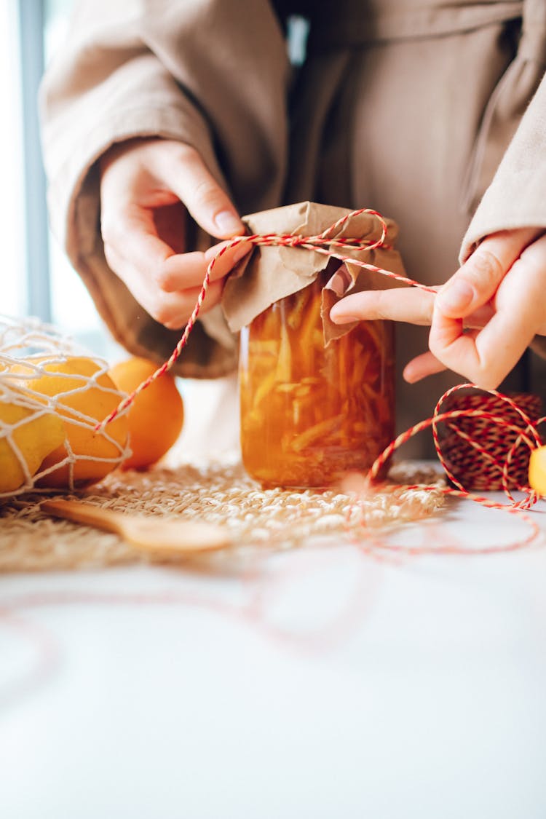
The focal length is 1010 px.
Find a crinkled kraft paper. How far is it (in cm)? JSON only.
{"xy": [305, 263], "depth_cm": 50.2}
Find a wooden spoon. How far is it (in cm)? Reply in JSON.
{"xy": [145, 528], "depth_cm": 40.4}
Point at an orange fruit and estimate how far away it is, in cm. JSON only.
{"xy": [78, 418], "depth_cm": 50.4}
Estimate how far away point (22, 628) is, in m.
0.35
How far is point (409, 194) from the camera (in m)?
0.66
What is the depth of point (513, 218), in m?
0.46
